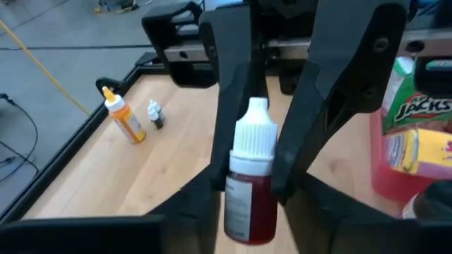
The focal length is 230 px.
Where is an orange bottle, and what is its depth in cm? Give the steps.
Pixel: (121, 113)
Edges: (102, 89), (142, 139)
Size in pixels = √((142 - 102)² + (139 - 89)²) = 64 px
Physical size ≈ 11.2 cm
Distance = focal length · physical size / size in pixels = 230 · 11.2 / 64 = 40.2 cm
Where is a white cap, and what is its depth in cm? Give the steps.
Pixel: (256, 129)
Edges: (248, 175), (261, 98)
Size in pixels = √((261 - 248)² + (175 - 98)²) = 78 px
Physical size ≈ 2.6 cm
Distance = focal length · physical size / size in pixels = 230 · 2.6 / 78 = 7.7 cm
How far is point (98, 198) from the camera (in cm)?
35.8
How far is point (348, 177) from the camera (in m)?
0.313
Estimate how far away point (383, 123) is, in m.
0.310
